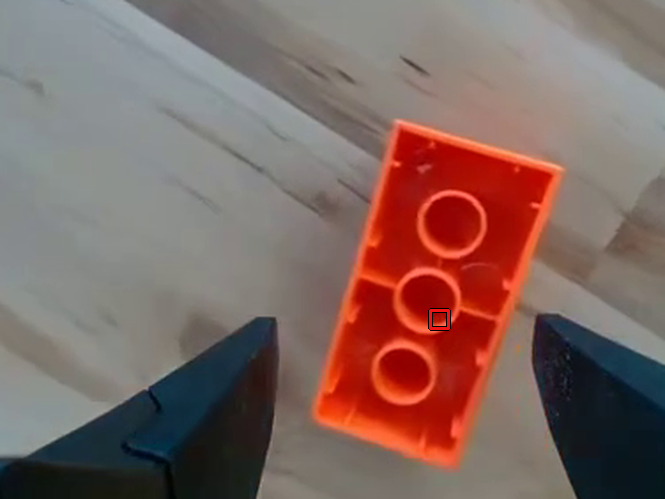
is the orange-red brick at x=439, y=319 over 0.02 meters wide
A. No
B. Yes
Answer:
B. Yes
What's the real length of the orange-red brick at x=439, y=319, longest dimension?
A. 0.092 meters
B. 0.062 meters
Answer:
B. 0.062 meters
